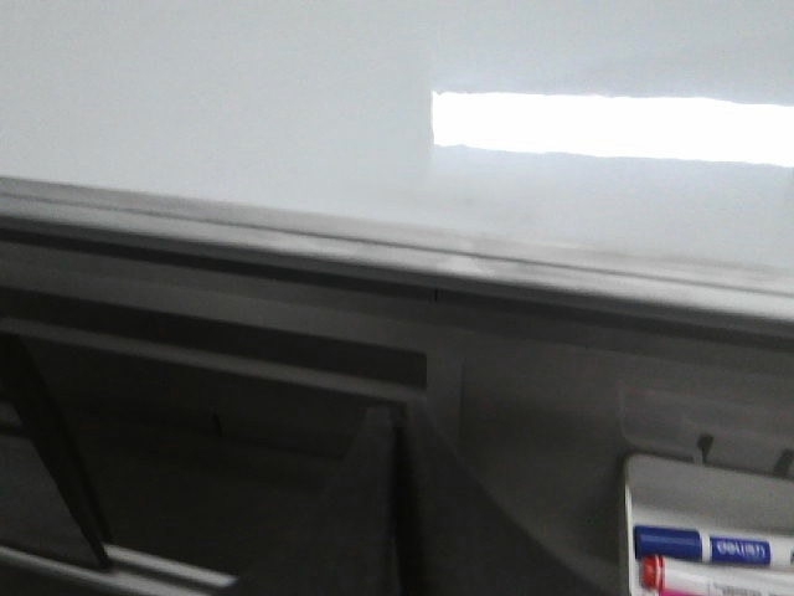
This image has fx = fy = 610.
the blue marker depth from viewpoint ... 12.3 in.
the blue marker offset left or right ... Right 6.6 in.
